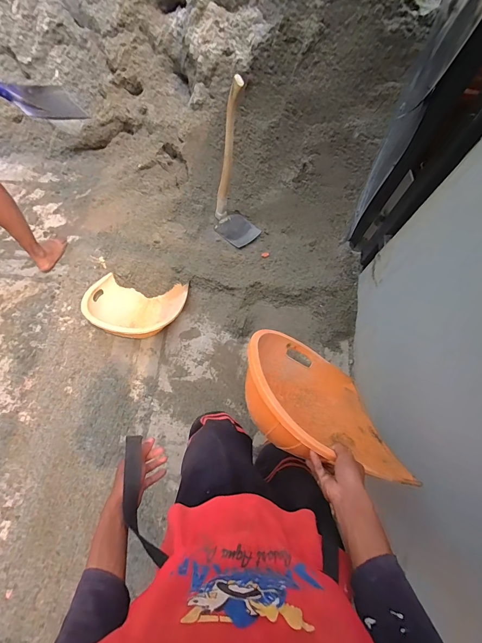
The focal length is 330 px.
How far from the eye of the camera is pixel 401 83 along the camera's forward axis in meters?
1.164

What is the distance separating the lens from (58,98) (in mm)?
1504

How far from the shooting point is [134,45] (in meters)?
1.611

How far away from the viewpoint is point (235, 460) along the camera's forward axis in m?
0.639

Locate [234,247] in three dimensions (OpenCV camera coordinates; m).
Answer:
(-0.031, -0.367, 1.635)

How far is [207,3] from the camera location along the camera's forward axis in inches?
50.90

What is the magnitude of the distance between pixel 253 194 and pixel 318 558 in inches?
59.91

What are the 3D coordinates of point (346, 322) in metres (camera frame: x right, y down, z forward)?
(0.431, 0.006, 1.347)

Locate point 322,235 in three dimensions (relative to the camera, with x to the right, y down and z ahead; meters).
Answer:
(0.385, -0.408, 1.563)

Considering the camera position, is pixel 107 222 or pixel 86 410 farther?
pixel 107 222

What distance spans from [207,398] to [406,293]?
836mm

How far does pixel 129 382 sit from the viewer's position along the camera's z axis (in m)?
1.391

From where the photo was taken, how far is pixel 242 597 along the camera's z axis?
29.9 centimetres

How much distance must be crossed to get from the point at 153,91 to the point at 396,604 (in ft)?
6.846

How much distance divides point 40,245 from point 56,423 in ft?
2.772

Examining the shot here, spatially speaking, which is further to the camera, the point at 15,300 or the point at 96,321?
the point at 15,300

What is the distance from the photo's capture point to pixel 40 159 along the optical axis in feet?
6.503

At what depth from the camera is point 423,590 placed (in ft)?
1.942

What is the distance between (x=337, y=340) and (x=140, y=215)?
46.92 inches

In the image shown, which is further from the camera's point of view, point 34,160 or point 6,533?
point 34,160

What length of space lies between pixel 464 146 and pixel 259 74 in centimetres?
96.4

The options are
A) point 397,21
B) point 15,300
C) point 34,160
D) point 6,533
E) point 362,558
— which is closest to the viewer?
point 362,558

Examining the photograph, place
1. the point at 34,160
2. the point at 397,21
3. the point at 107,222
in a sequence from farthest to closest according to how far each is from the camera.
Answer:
the point at 34,160 → the point at 107,222 → the point at 397,21
